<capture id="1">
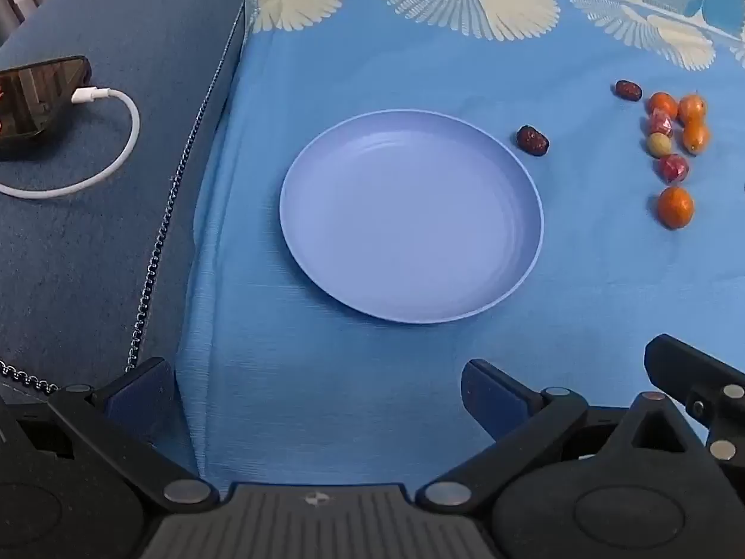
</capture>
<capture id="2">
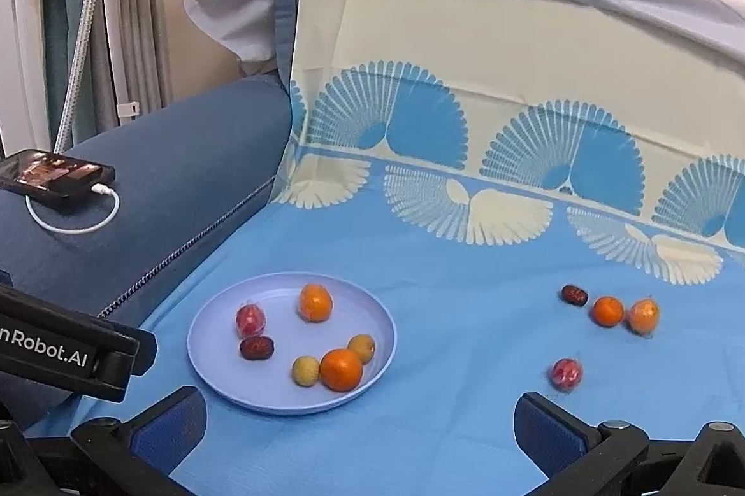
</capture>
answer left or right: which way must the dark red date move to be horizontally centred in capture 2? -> right
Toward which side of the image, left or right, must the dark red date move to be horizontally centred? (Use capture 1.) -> left
